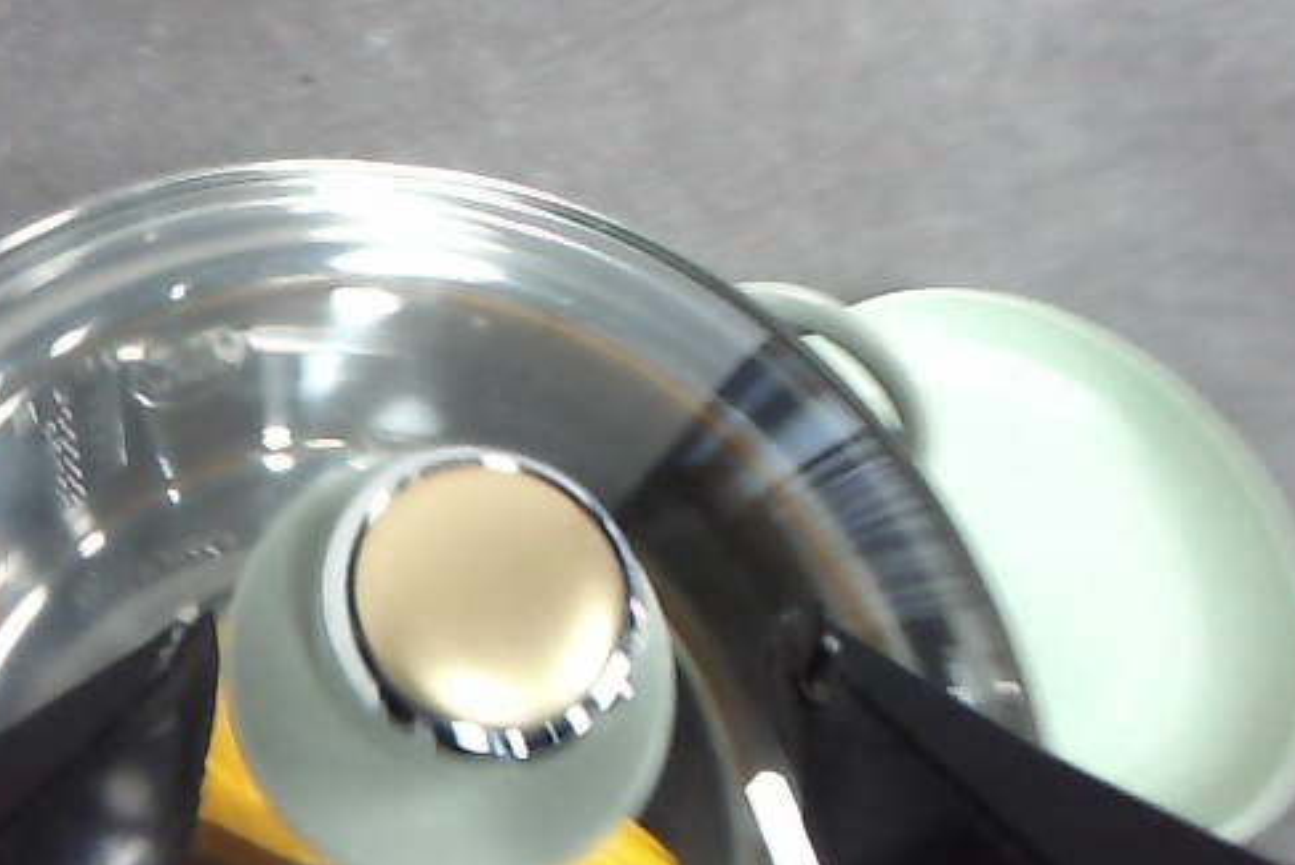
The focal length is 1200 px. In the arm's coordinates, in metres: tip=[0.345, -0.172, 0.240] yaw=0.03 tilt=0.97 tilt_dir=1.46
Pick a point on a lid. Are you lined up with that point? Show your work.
Lid: pixel (43, 467)
Going straight down, the gripper lands at: (452, 739)
Offset right in the image ≈ -0.075 m
Offset up in the image ≈ 0.079 m
Image right, in the arm's axes = (cos(yaw), sin(yaw)) = (cos(0.03), sin(0.03)) = (1.000, 0.030)
Image up, in the arm's axes = (-sin(yaw), cos(yaw)) = (-0.030, 1.000)
Move = offset right * image right + offset up * image up = -0.075 * (1.000, 0.030) + 0.079 * (-0.030, 1.000) = (-0.077, 0.077) m
New position = tip + move = (0.345, -0.172) + (-0.077, 0.077) = (0.268, -0.095) m
Length of the move = sqrt((-0.077)^2 + 0.077^2) = 0.109 m
Lined up (within 0.02 m)? 0.109 >= 0.02, so no
